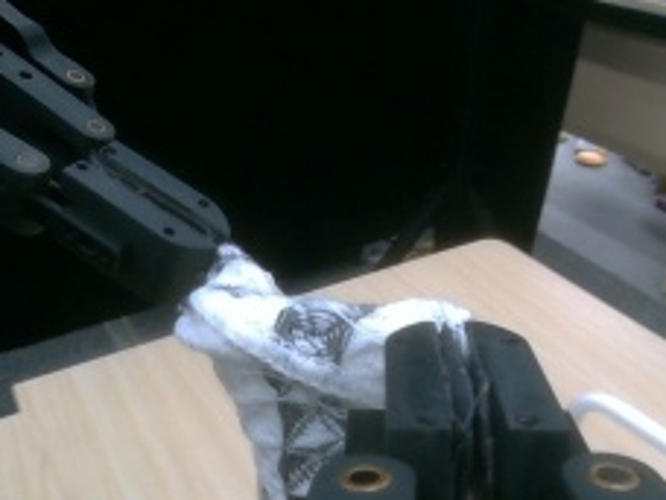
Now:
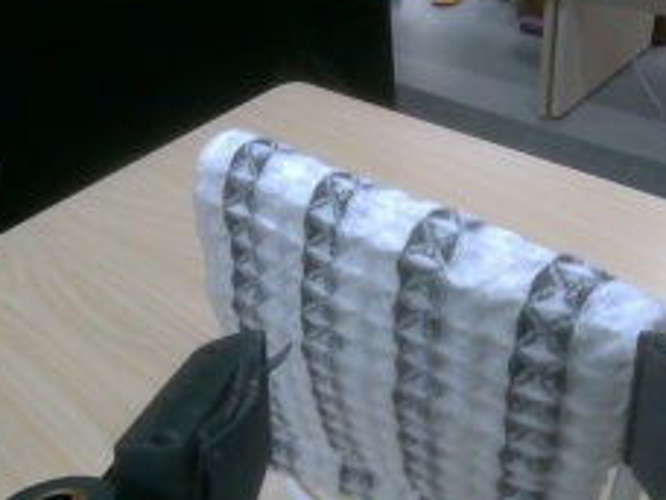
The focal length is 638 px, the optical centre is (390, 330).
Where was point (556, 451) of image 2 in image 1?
out of view
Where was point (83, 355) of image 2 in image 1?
hidden
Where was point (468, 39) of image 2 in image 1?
[605, 202]
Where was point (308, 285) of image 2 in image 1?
out of view
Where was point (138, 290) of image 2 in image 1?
hidden
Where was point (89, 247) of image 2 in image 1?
hidden
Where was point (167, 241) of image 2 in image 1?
hidden
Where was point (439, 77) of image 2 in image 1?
[571, 230]
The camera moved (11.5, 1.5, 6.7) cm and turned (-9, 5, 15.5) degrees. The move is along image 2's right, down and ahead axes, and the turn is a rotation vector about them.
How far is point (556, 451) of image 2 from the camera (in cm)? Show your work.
Match in image 1: out of view, so can't triangulate
Depth by eye ≈ 15.4 cm
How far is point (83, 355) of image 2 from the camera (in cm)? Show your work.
Match in image 1: hidden, so can't triangulate
Depth by eye ≈ 42.0 cm
